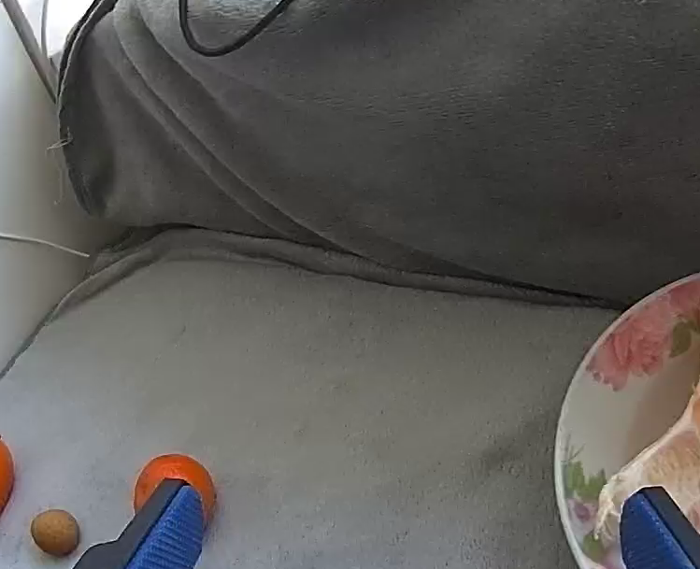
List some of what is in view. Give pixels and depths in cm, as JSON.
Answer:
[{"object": "rolled grey blanket", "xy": [591, 70], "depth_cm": 17.5}]

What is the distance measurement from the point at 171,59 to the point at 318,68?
12.3 centimetres

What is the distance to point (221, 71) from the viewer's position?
26.9cm

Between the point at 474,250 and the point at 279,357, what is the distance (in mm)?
118

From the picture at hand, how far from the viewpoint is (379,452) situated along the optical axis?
0.786ft

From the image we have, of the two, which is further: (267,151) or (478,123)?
(267,151)

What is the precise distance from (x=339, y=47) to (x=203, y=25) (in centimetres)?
6.8

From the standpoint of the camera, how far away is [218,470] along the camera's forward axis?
26.4 centimetres

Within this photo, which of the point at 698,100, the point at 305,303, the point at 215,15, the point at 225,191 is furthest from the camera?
the point at 225,191

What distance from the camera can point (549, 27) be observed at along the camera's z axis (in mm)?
173

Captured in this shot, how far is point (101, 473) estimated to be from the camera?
0.290m

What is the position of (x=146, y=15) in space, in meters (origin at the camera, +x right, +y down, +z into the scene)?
(-0.121, -0.158, 0.297)

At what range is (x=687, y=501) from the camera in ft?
0.464

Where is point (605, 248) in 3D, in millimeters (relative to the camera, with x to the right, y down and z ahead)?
(111, -18, 236)

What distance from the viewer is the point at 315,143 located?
0.914ft

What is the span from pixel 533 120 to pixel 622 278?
9.1 cm

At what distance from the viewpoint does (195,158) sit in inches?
14.40

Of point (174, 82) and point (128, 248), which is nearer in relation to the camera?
point (174, 82)
